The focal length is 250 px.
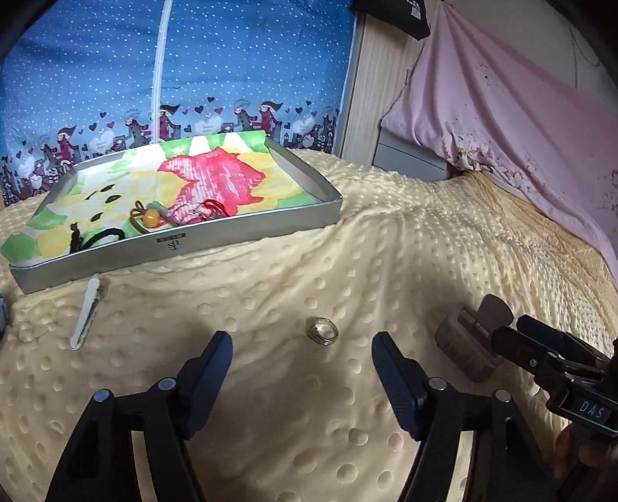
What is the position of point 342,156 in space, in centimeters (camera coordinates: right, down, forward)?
(16.9, -47.8, 116.7)

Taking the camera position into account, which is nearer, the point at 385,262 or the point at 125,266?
the point at 125,266

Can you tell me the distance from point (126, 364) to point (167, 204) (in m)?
0.190

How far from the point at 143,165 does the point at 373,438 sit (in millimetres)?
422

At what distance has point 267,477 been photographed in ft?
0.234

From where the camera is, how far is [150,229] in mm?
199

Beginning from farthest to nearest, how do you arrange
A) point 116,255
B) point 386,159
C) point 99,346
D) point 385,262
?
point 386,159 → point 385,262 → point 116,255 → point 99,346

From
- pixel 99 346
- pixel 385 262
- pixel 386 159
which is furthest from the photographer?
pixel 386 159

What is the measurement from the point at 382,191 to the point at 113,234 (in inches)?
14.61

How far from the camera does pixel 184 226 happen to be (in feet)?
0.555

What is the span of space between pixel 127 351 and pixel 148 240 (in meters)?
0.086

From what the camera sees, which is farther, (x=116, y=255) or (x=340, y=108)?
(x=340, y=108)

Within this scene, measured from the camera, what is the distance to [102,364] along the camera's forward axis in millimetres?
90

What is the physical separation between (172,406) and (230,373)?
59mm

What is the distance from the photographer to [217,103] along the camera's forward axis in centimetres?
67.4

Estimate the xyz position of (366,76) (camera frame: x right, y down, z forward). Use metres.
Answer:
(0.280, -0.855, 0.945)

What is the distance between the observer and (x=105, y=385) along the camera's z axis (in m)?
0.081

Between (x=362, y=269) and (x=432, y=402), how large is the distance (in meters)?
0.153

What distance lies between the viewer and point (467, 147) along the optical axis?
0.792 meters

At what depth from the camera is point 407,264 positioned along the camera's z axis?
222mm

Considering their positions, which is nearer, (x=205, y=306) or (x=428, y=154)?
(x=205, y=306)

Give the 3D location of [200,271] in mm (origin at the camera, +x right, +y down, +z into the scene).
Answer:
(-82, 15, 173)

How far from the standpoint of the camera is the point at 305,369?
0.129 metres
